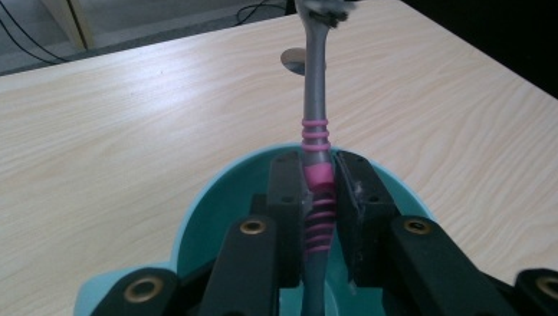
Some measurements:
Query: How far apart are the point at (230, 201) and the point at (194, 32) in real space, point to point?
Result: The distance is about 1616 mm.
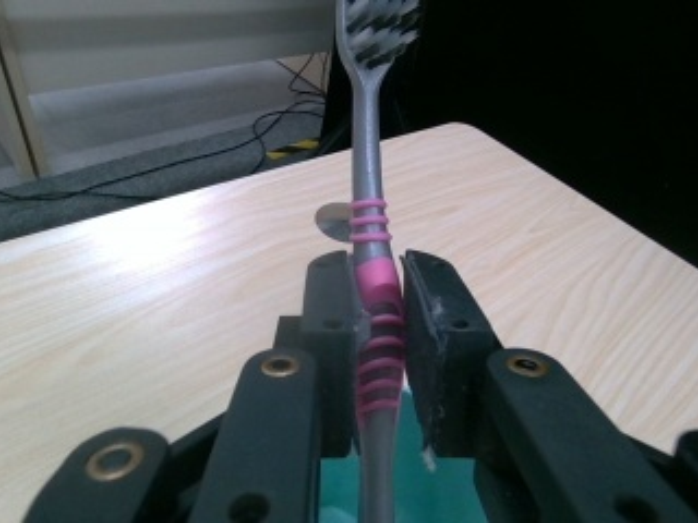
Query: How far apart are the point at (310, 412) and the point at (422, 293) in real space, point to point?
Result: The distance is about 36 mm.
